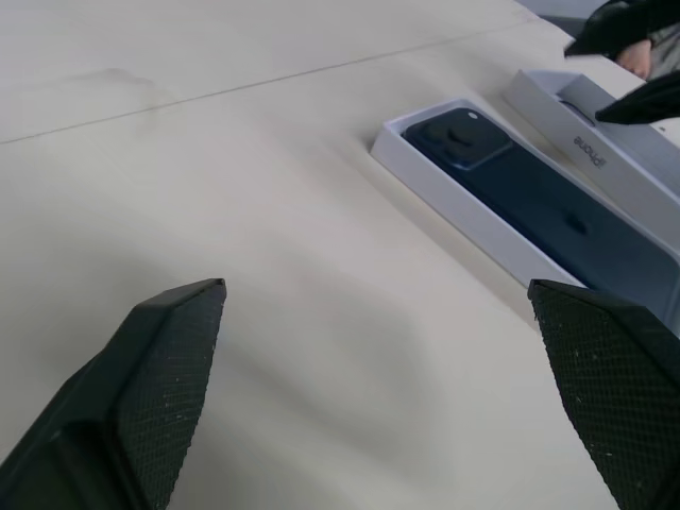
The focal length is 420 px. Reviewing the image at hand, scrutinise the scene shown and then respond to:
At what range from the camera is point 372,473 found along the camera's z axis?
12.9 centimetres

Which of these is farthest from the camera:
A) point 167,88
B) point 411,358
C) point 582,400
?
point 167,88

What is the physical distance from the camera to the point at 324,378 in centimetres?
14.4

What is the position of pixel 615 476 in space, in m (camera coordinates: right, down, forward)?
(0.046, 0.037, 0.069)

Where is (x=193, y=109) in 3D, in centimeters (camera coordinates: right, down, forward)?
(-7.7, -7.7, 21.7)

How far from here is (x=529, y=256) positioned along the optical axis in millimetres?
194

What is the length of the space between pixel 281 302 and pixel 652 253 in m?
0.200

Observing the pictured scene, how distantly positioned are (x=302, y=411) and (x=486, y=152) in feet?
0.563

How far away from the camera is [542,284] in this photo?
0.098 metres

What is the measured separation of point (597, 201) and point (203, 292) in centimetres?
23.8

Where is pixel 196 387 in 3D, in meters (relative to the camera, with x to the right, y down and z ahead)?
(-0.028, 0.025, 0.080)

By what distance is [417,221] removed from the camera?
0.219 m

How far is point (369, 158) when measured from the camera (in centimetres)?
24.0

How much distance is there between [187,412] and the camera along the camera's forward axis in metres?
0.076

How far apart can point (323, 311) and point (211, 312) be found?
7.3 cm

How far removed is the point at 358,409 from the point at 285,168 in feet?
0.407

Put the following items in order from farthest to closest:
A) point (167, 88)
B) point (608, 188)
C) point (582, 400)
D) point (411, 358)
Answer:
point (608, 188), point (167, 88), point (411, 358), point (582, 400)

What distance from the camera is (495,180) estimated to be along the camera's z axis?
0.216 m

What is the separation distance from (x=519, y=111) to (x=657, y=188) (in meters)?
0.120

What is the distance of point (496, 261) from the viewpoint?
0.707ft

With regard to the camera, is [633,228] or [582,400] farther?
[633,228]

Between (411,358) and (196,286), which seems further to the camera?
(411,358)

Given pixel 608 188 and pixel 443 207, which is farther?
pixel 608 188
